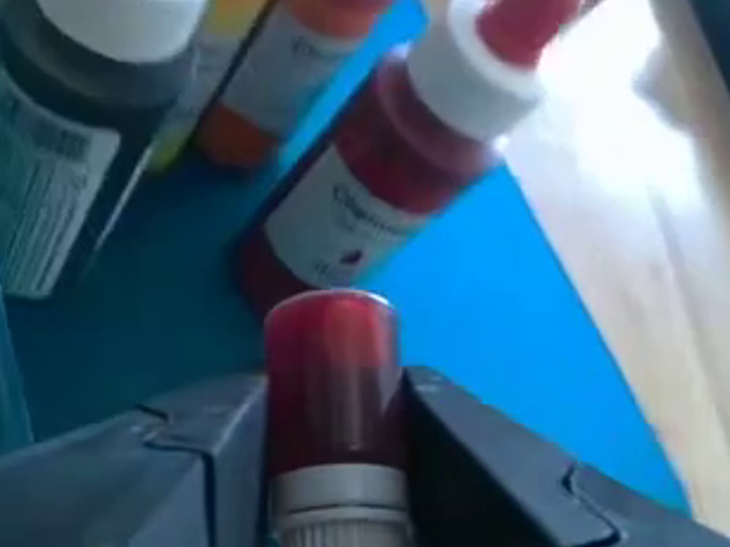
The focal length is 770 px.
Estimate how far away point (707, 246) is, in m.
0.342
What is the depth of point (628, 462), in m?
0.160
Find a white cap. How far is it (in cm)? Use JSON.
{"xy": [124, 3], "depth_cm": 11.6}
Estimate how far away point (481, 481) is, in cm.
7.3
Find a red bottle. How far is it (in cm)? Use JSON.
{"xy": [405, 151], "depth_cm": 16.0}
